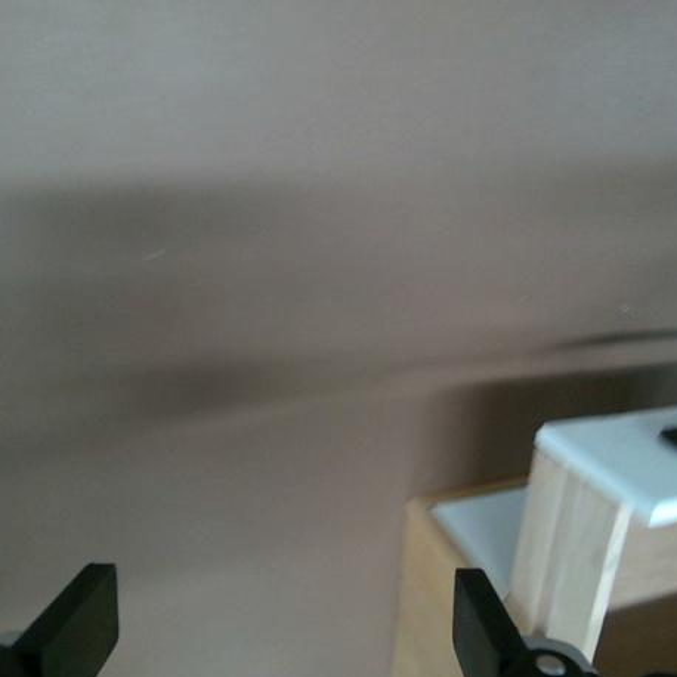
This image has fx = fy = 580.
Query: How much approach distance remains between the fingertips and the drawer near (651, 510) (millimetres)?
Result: Approx. 93 millimetres.
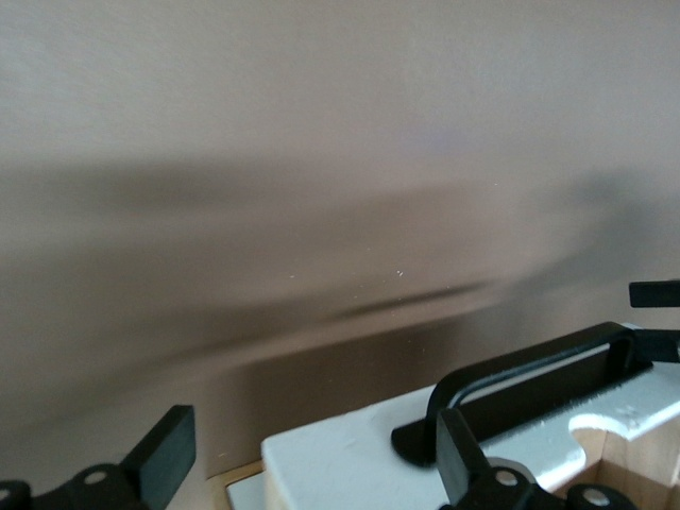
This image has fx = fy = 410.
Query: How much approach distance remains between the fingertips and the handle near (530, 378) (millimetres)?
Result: Approx. 86 millimetres.
